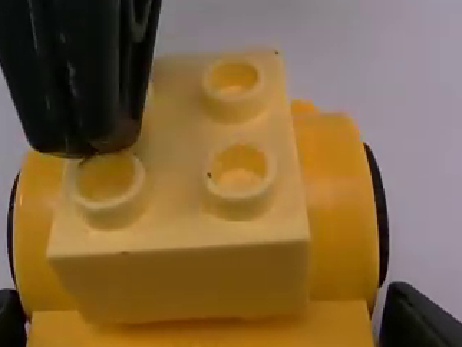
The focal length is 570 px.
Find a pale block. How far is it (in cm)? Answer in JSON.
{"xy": [187, 263], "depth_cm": 7.2}
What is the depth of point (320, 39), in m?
0.150
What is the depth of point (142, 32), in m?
0.073
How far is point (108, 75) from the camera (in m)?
0.063
